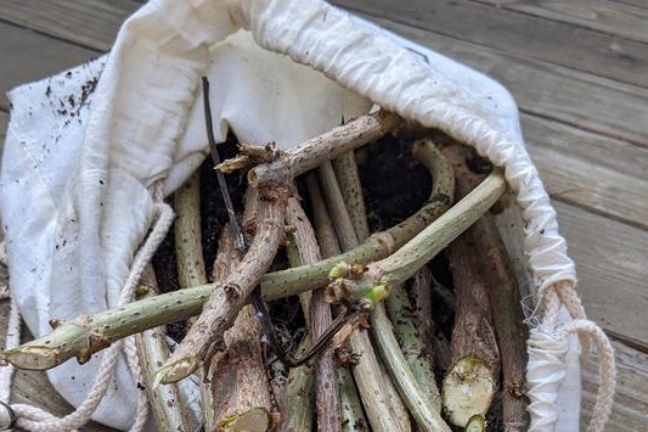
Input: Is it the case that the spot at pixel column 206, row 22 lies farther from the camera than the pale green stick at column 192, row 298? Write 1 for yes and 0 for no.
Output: 1
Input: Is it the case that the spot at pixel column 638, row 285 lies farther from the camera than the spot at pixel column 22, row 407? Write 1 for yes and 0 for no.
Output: 1
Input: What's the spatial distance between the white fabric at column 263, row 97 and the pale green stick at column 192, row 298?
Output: Approximately 171 millimetres.
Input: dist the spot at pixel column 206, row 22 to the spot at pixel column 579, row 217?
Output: Approximately 222 millimetres.
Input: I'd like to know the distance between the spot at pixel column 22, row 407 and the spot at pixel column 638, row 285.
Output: Approximately 293 millimetres.
